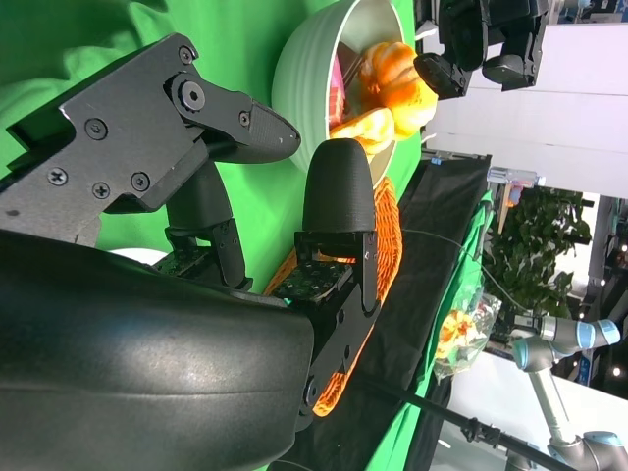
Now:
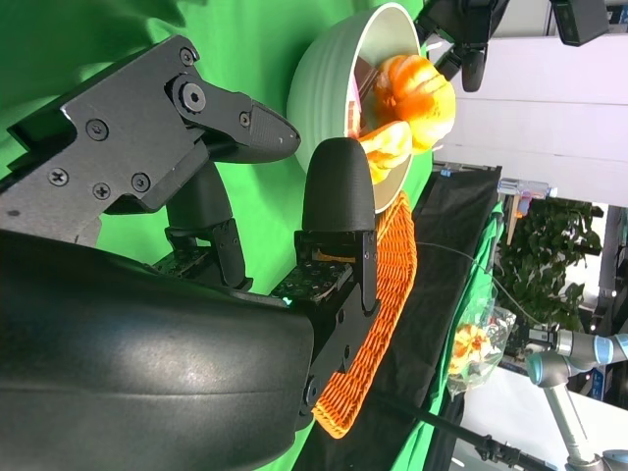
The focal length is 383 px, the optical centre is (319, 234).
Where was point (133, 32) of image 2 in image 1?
[117, 17]
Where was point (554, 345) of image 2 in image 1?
[539, 331]
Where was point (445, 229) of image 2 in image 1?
[435, 216]
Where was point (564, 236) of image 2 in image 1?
[555, 226]
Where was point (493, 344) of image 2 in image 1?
[478, 329]
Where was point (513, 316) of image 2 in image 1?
[499, 302]
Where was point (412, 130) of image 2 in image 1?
[394, 117]
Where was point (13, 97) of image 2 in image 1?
out of view
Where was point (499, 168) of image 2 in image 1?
[489, 156]
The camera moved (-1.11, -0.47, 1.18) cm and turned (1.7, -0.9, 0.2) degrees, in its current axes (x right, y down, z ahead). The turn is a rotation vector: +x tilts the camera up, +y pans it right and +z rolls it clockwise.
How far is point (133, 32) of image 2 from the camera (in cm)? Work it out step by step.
In image 1: (117, 17)
Lens distortion: small
With the camera's turn undone = (117, 17) rotated by (-1.7, 0.9, -0.2) degrees = (127, 34)
Disparity in x = 127 - 133 = -6 px, too small to triangulate
Depth by eye ≈ 23.7 cm
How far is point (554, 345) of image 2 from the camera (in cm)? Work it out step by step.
In image 1: (539, 331)
Lens distortion: small
With the camera's turn undone = (539, 331) rotated by (-1.7, 0.9, -0.2) degrees = (549, 343)
Disparity in x = 549 - 554 = -5 px, too small to triangulate
Depth by eye ≈ 110.4 cm
